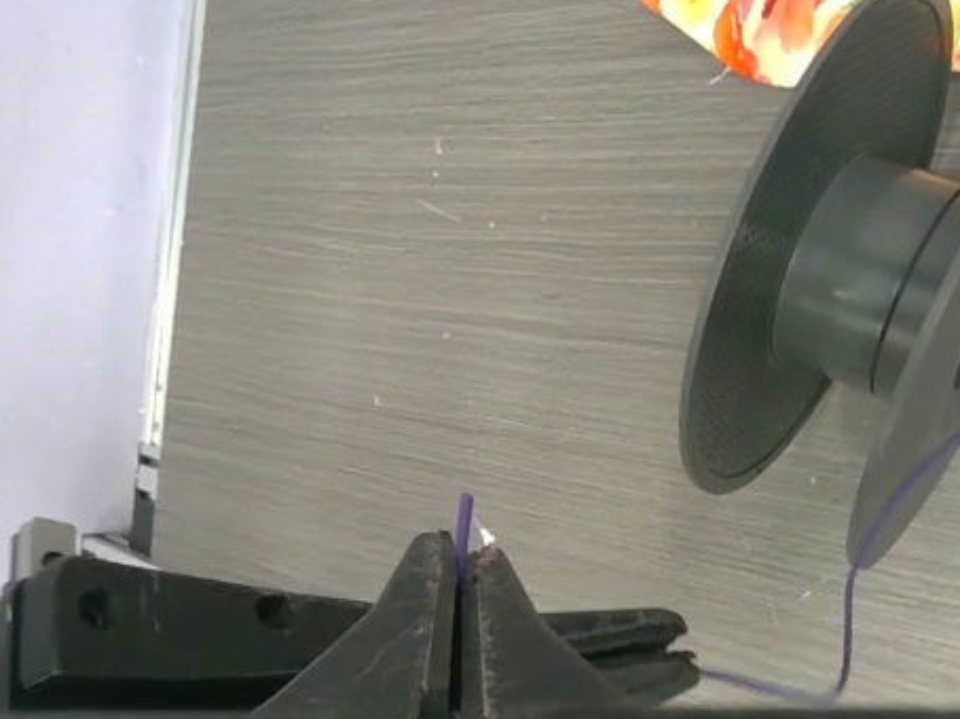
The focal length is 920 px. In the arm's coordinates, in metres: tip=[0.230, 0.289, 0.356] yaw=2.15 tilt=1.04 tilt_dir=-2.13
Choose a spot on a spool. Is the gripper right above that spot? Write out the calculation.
Spool: pixel (884, 259)
Going straight down, the gripper lands at: (894, 510)
Offset right in the picture ≈ 0.026 m
Offset up in the picture ≈ 0.087 m
Picture right, in the arm's axes = (cos(yaw), sin(yaw)) = (cos(2.15), sin(2.15)) = (-0.547, 0.837)
Picture up, in the arm's axes = (-sin(yaw), cos(yaw)) = (-0.837, -0.547)
Move = offset right × picture right + offset up × picture up = 0.026 × (-0.547, 0.837) + 0.087 × (-0.837, -0.547) = (-0.087, -0.026) m
Target = tip + move = (0.230, 0.289) + (-0.087, -0.026) = (0.143, 0.263) m
Distance to move = √((-0.087)² + (-0.026)²) = 0.091 m
Lined up (within 0.02 m)? 0.091 ≥ 0.02, so no
